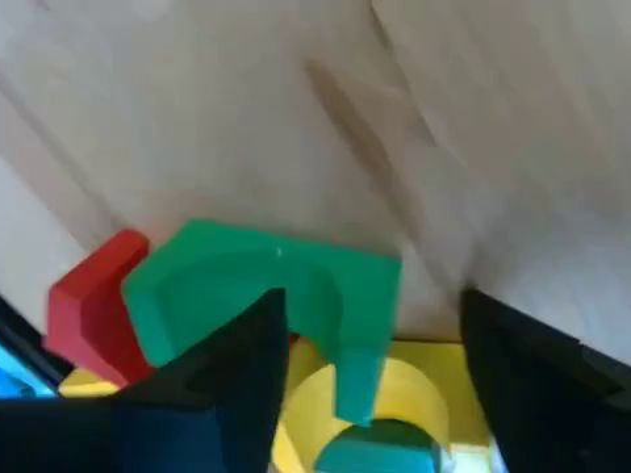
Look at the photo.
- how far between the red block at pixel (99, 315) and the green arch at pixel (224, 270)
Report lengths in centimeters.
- 4 centimeters
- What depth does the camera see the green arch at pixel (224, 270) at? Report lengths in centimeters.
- 11 centimeters
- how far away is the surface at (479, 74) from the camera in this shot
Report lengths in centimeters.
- 8 centimeters
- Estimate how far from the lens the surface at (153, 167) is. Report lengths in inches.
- 5 inches
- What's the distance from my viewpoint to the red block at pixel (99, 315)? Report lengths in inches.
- 5 inches
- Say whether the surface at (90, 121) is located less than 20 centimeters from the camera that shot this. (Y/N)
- Y
